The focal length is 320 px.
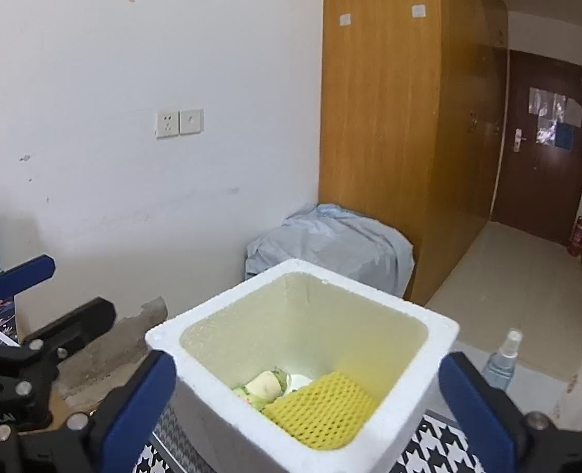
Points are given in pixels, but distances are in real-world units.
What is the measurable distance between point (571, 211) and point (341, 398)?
12.241 feet

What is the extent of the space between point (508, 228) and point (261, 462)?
12.407 ft

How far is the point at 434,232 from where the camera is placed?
145.5 cm

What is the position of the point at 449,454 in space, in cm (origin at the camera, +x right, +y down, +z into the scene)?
(16.8, 23.0, 24.9)

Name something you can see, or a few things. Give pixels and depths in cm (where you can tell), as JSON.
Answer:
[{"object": "green-and-pink plastic bag", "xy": [262, 386], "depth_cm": 28.5}, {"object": "wooden wardrobe", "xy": [384, 116], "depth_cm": 127.0}, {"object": "yellow foam net", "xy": [322, 409]}, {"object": "clear spray bottle", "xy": [501, 360]}, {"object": "white foam box", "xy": [213, 422], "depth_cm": 16.2}]

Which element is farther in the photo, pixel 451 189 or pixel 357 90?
pixel 451 189

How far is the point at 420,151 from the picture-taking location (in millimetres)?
1205

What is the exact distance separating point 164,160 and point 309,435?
3.211ft

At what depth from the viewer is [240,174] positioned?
49.18 inches

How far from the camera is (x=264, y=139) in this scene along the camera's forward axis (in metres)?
1.28

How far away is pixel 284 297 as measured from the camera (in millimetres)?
298

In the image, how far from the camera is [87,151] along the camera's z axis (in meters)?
0.78

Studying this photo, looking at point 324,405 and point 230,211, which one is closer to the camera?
point 324,405

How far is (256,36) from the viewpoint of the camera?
108.1 cm

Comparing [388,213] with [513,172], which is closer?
[388,213]

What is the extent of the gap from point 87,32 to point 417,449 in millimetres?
1173

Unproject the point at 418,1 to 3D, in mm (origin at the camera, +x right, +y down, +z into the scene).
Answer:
(503, -983, 965)

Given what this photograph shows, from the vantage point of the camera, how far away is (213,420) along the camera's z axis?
16.0 centimetres
